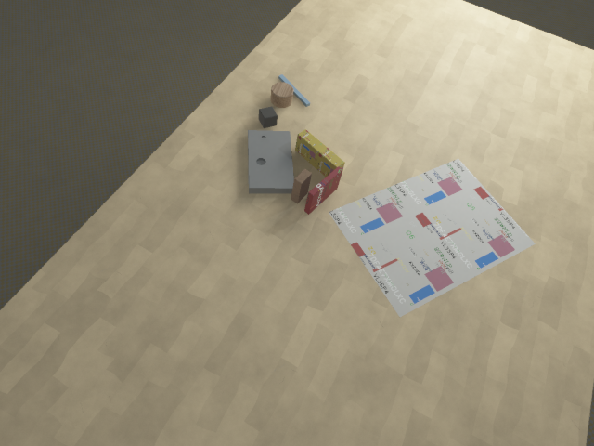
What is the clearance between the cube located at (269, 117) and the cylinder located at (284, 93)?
2.8 centimeters.
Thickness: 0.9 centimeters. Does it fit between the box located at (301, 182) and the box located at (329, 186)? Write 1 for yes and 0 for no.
1
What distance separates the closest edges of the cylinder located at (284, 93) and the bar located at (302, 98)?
1.2 centimeters.
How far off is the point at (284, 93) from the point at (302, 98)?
4.7 centimeters.
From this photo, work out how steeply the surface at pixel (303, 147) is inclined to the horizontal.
89 degrees.
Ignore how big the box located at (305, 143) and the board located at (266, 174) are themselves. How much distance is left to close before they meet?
0.9 centimeters.
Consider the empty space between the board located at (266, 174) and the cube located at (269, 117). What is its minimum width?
1.9 centimeters.
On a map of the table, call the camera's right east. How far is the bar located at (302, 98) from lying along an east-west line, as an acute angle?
54 degrees.
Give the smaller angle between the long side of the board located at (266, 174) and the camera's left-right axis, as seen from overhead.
86 degrees.
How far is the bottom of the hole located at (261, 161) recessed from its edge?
0.6 centimeters.
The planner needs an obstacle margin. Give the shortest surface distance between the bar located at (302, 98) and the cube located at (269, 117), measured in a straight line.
7.5 centimeters.
